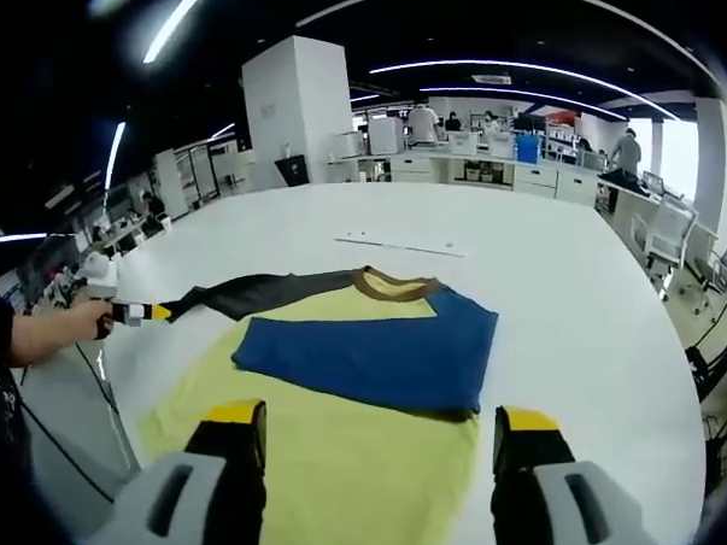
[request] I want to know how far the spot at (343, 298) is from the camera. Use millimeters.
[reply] 380 millimetres
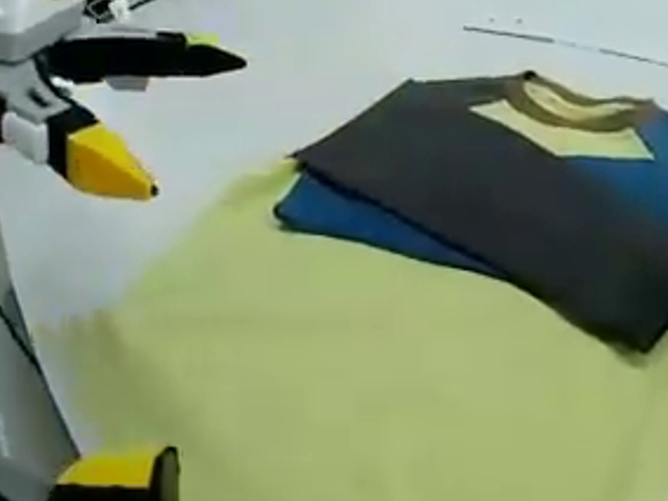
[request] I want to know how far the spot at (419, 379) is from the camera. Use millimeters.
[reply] 234 millimetres
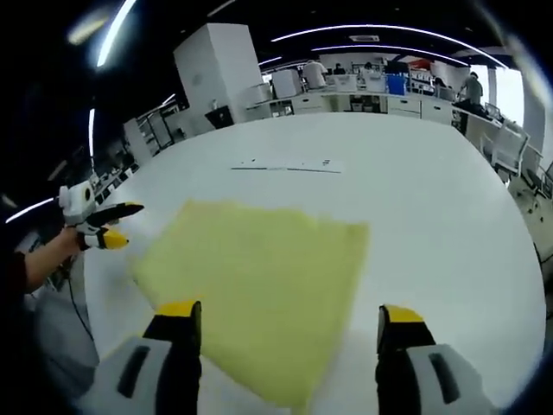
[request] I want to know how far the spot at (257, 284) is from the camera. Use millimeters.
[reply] 193 millimetres
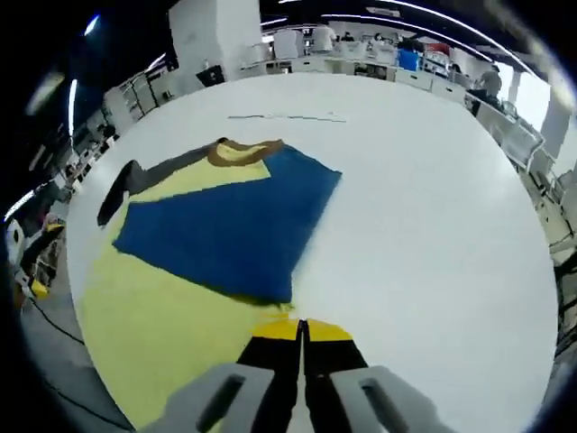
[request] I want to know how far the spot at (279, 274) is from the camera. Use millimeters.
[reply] 149 millimetres
